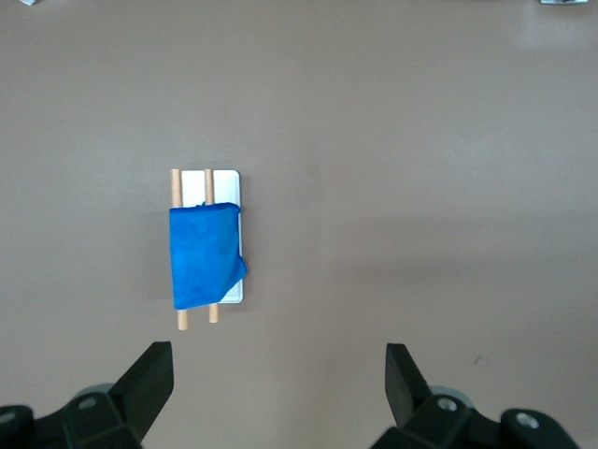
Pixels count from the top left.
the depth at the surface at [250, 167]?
About 65.2 centimeters.
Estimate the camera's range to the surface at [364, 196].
About 66.0 centimeters.
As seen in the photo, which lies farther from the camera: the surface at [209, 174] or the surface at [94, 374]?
The surface at [94, 374].
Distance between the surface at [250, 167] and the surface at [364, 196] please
About 21.3 centimeters.
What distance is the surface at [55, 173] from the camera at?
About 64.5 centimeters.
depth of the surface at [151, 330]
About 67.7 centimeters.
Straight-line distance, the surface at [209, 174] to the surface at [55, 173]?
About 31.9 centimeters.
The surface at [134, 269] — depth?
About 66.5 centimeters.
